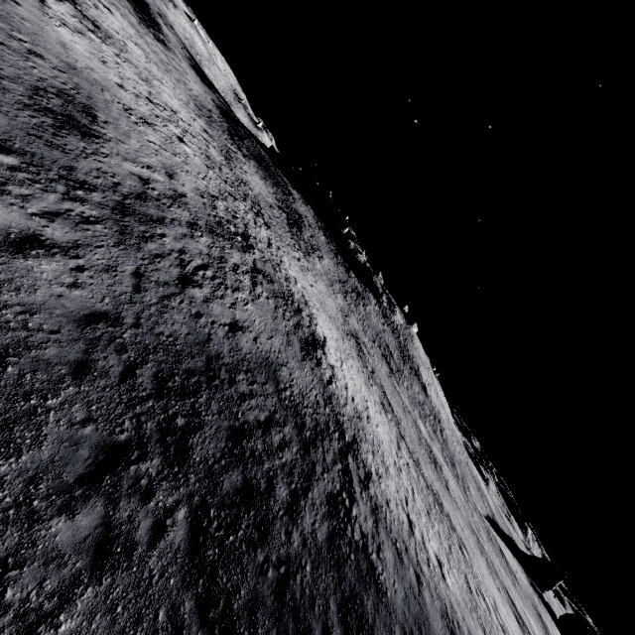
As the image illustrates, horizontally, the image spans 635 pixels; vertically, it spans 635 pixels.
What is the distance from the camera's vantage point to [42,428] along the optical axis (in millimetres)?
6680

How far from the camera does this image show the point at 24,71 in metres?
12.7

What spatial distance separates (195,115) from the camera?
129 feet

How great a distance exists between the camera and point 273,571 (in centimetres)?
888

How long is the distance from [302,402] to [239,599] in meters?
8.87

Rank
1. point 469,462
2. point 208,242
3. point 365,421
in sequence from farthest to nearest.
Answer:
1. point 469,462
2. point 365,421
3. point 208,242

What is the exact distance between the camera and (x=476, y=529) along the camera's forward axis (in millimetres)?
44438

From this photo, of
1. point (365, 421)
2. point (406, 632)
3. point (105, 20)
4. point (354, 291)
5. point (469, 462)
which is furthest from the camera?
point (469, 462)

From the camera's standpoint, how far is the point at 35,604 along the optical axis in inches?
204

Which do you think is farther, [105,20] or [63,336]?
[105,20]

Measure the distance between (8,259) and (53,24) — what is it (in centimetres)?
1723

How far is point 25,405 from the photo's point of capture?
668 cm

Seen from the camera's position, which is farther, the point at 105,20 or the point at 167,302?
the point at 105,20

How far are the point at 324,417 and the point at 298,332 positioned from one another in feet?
21.7

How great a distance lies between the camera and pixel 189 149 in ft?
82.2

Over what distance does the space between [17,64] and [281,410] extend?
1750cm

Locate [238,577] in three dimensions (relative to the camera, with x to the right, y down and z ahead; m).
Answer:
(-2.00, 6.59, 8.03)

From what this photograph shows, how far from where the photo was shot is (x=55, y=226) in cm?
995

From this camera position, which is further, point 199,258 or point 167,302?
point 199,258

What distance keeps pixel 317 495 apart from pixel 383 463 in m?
9.76

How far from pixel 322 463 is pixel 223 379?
6016 mm

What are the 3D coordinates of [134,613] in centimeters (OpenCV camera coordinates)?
(-350, 567, 607)

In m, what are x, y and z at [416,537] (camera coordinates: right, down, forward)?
(5.55, 12.36, 17.86)
